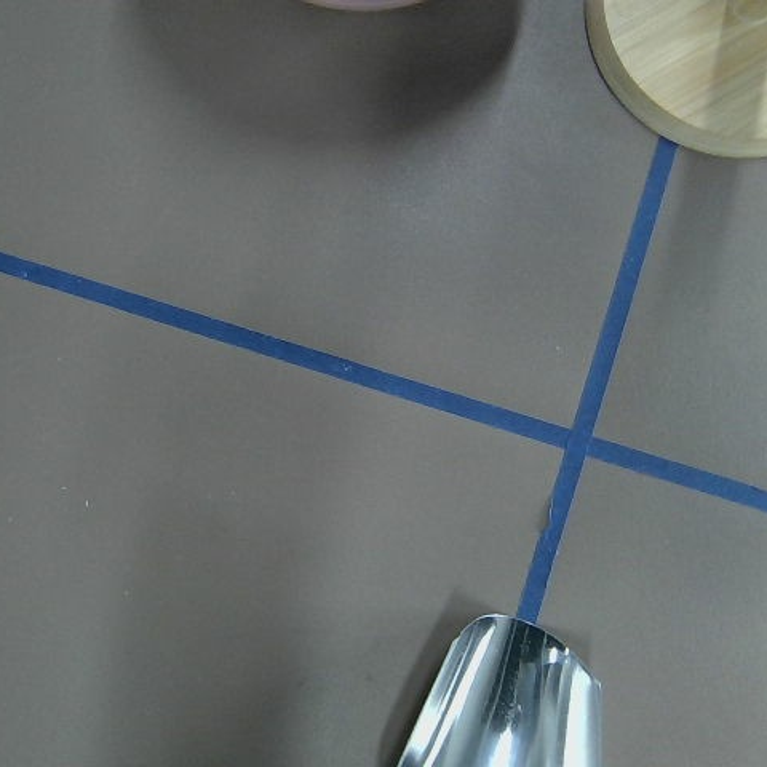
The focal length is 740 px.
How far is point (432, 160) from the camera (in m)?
0.37
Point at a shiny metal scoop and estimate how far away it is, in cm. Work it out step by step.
Position in the image: (513, 702)
Edge pixels: (430, 691), (600, 691)
Span in the image = 600 - 430 = 170 px
Actual span ≈ 7.8 cm
Distance = focal length × actual span / span in the image = 740 × 7.8 / 170 = 34.0 cm
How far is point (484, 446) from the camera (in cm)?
35.8
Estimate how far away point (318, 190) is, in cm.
37.1
